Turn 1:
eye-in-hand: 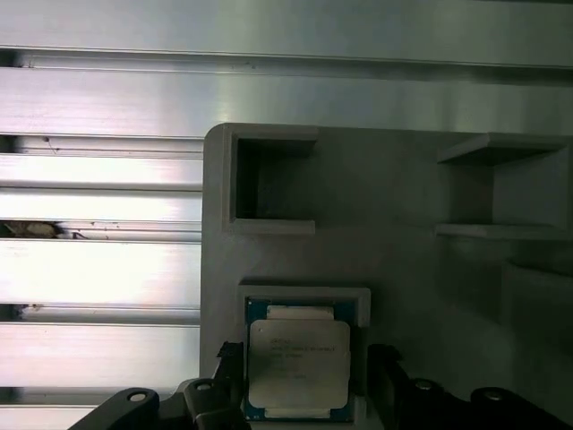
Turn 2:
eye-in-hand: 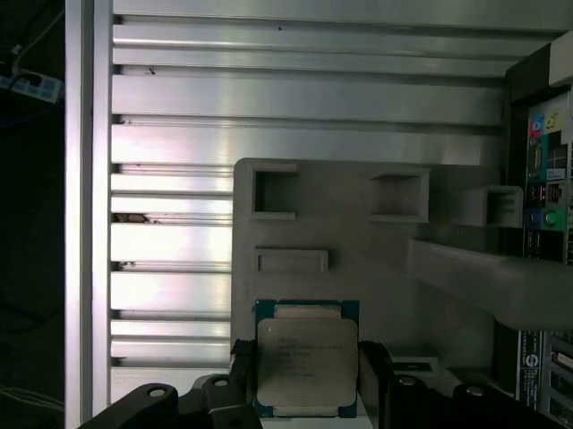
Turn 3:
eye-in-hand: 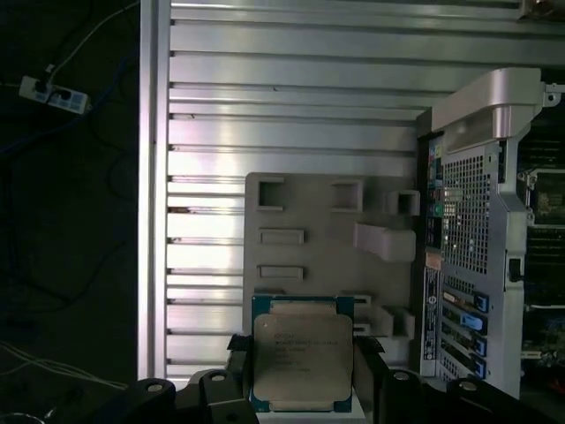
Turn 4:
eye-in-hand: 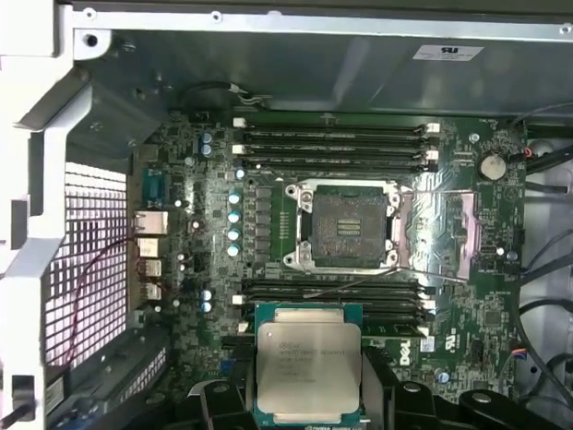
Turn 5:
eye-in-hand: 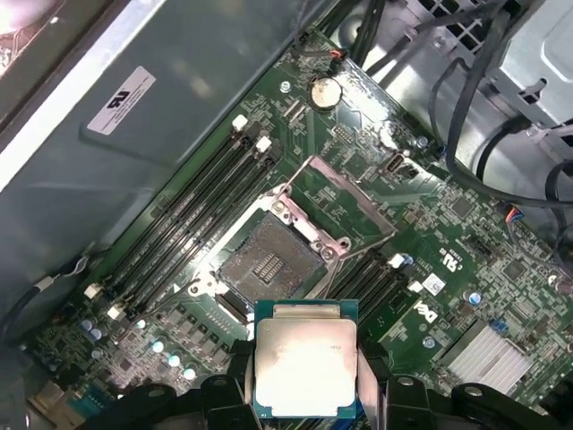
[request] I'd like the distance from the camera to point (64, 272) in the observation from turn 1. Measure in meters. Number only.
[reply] 0.167
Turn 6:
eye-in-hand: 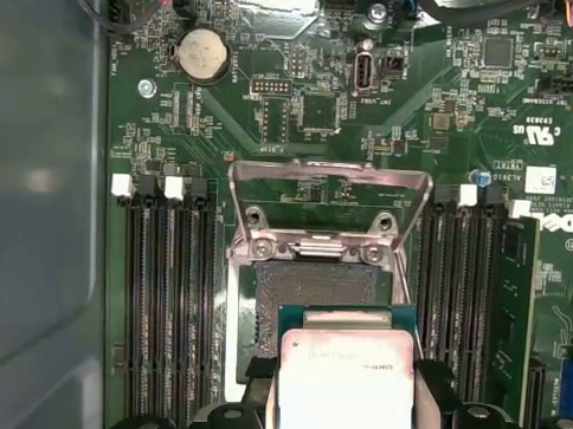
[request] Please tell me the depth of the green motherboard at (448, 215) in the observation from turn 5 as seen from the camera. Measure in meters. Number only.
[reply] 0.248
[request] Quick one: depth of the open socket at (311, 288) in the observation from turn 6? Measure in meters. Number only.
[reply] 0.201
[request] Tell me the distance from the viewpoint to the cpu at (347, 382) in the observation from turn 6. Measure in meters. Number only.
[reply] 0.144
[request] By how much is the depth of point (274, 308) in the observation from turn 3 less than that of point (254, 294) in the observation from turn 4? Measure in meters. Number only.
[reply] 0.145
